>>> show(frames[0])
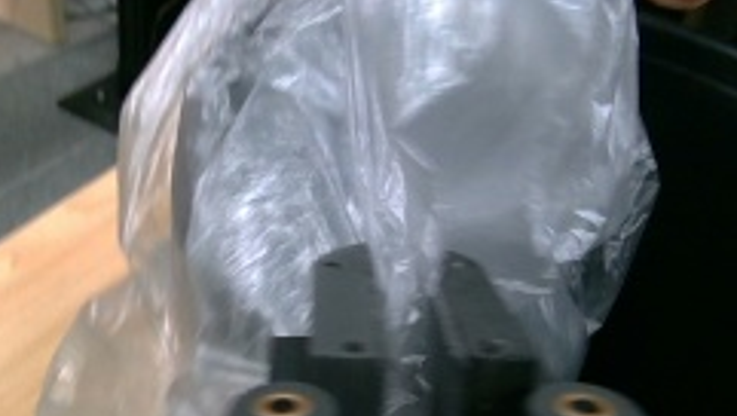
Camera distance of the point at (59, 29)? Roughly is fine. It's roughly 195 centimeters from the lens.
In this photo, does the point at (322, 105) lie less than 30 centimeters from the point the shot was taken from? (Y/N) Y
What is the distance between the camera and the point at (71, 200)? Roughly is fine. Looks like 51 centimeters.
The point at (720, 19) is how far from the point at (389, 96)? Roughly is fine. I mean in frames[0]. That's roughly 24 centimeters.
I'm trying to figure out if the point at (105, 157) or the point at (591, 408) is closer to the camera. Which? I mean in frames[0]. I'd say the point at (591, 408).
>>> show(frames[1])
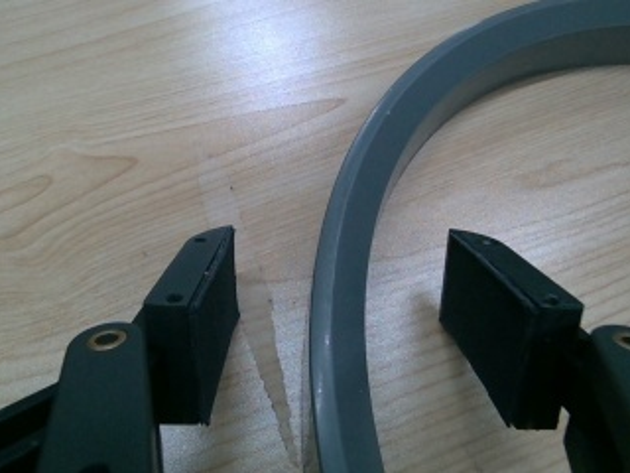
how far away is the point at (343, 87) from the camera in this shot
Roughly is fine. 15 centimeters, roughly.
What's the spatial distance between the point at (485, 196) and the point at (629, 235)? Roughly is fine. It's about 4 centimeters.
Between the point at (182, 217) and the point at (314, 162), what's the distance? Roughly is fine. My estimate is 4 centimeters.
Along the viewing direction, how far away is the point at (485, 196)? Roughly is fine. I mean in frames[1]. About 13 centimeters.
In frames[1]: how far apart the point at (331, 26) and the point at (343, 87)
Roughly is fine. I'd say 4 centimeters.
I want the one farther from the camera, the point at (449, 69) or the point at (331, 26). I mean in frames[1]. The point at (331, 26) is the more distant one.
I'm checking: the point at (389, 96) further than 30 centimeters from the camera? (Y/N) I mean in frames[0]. N
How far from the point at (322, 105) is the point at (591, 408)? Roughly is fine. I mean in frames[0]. approx 9 centimeters
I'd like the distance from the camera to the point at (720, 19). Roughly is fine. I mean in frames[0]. It's about 31 centimeters away.
